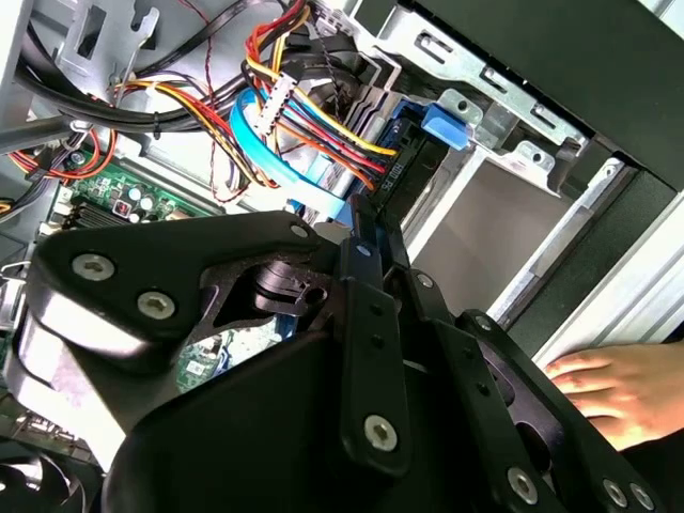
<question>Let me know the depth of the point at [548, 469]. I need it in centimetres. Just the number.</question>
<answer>8.8</answer>
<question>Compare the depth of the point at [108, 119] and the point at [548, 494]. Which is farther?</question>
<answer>point at [108, 119]</answer>
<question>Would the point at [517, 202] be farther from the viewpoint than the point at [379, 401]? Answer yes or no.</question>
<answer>yes</answer>
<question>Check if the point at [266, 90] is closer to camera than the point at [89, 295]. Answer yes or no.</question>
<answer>no</answer>
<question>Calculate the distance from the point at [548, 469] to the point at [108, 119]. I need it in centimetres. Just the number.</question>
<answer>24.2</answer>
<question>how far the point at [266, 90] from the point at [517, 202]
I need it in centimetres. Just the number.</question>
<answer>14.6</answer>
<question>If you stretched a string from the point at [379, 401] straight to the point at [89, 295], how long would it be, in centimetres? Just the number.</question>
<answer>5.0</answer>
